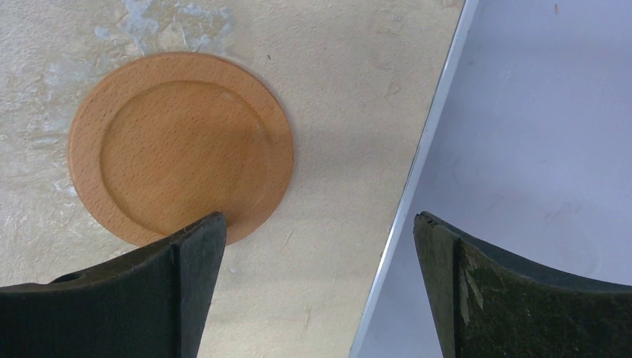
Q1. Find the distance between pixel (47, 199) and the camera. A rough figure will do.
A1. 13 centimeters.

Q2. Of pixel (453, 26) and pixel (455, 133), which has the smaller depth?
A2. Pixel (453, 26).

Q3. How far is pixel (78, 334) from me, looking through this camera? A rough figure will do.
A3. 6 centimeters.

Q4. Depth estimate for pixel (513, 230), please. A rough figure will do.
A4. 19 centimeters.

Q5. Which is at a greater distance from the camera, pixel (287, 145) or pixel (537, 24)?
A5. Pixel (537, 24).

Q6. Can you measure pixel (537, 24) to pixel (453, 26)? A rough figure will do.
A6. 5 centimeters.

